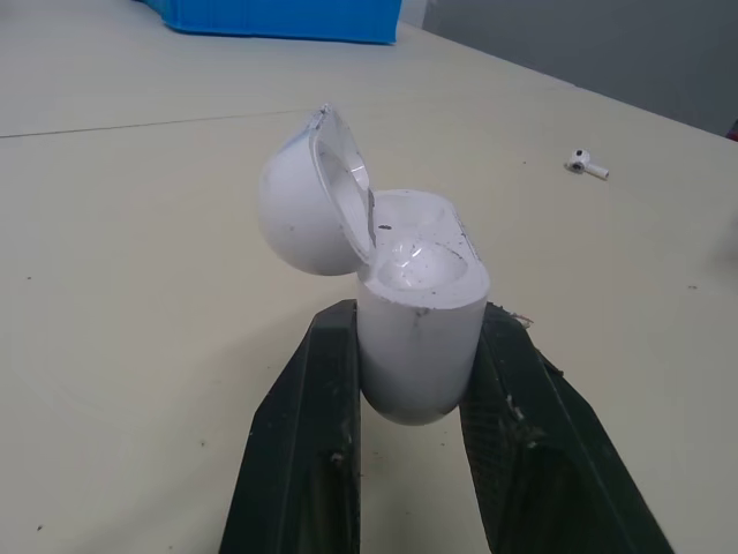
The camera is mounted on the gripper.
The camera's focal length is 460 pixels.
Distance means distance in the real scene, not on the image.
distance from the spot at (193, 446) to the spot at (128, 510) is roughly 0.019 m
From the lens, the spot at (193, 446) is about 0.112 m away.
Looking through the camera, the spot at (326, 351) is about 0.072 m away.
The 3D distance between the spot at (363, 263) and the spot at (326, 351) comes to 0.015 m.
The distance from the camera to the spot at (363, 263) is 0.072 m.
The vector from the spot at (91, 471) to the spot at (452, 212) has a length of 0.100 m.
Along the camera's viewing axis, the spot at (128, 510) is 0.098 m out.
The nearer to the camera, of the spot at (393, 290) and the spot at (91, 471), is the spot at (393, 290).
